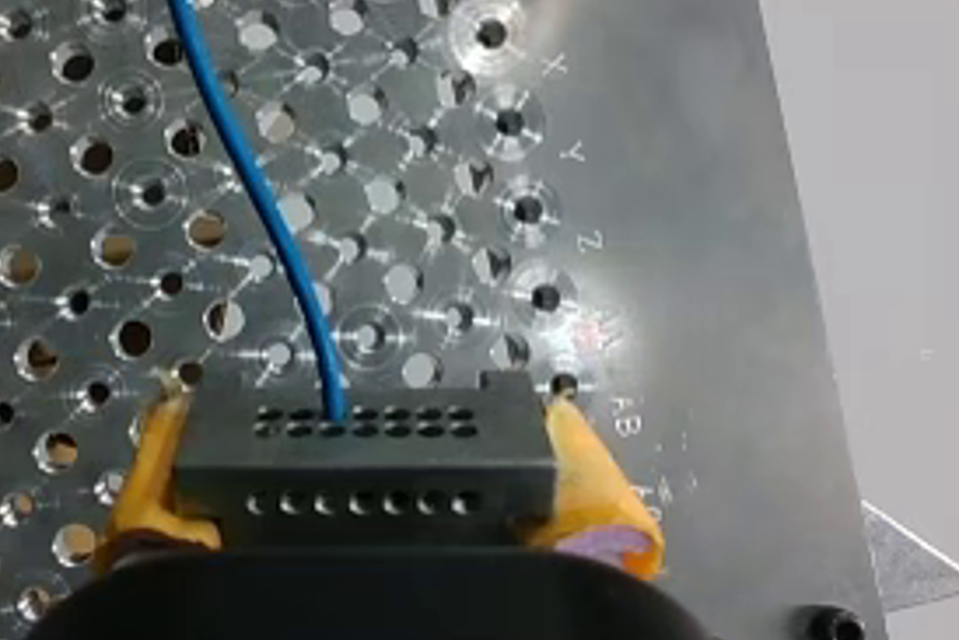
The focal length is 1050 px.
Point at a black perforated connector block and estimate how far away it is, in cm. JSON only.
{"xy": [421, 473], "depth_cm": 10.2}
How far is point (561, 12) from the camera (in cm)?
23.4
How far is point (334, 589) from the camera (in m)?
0.075
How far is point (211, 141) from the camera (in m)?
0.226
